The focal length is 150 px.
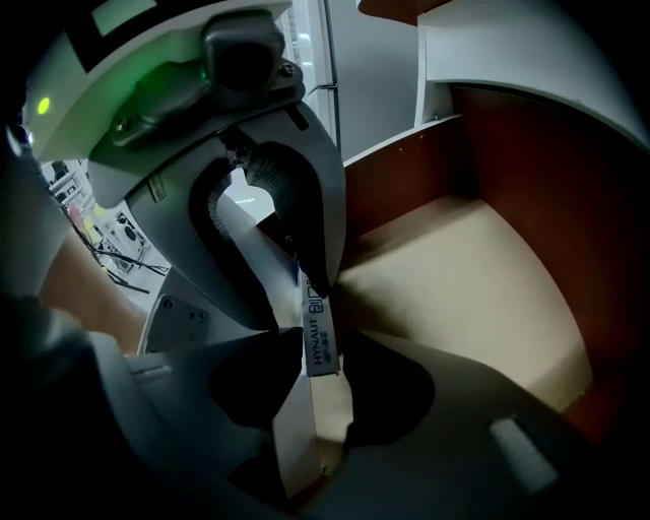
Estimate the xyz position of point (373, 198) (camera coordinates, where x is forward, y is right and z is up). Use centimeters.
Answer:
(17.9, 6.0, 7.0)

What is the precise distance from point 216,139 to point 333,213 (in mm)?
86

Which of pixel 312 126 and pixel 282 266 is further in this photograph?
pixel 282 266

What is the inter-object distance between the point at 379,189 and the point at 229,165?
0.157 meters

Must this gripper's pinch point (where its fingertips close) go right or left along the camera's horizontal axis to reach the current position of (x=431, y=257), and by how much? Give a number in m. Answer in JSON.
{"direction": "right", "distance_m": 0.125}

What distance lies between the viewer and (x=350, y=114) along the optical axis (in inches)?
14.44

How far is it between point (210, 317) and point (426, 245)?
8.62 inches

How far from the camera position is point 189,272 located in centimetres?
6.6

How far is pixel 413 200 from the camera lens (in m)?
0.184

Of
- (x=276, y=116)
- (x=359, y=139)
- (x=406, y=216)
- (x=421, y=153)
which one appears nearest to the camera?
(x=276, y=116)

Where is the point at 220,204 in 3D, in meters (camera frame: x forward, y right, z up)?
(0.146, -0.114, 0.055)

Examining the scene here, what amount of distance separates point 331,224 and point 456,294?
0.444 ft

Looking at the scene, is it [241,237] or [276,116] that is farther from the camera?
[241,237]

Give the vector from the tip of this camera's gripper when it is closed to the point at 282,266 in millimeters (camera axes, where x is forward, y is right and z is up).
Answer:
(95, -50, 37)

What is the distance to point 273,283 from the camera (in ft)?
0.566

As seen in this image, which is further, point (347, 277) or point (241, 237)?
point (347, 277)

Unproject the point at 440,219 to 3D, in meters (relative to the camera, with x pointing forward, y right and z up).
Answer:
(0.165, 0.146, 0.044)

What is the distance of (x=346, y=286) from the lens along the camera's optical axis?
0.631 feet

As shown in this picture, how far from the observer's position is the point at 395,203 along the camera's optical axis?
186 mm

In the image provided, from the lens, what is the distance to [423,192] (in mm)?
175

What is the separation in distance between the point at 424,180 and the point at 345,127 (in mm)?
391

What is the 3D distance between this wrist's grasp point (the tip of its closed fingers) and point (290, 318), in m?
0.077

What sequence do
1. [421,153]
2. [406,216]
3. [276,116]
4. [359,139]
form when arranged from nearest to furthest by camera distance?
1. [276,116]
2. [421,153]
3. [406,216]
4. [359,139]

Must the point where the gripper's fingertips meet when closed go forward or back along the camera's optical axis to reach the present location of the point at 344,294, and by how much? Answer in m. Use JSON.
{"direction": "forward", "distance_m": 0.082}

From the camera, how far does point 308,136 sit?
86mm

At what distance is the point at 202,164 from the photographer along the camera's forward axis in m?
0.061

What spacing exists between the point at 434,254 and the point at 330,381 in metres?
0.178
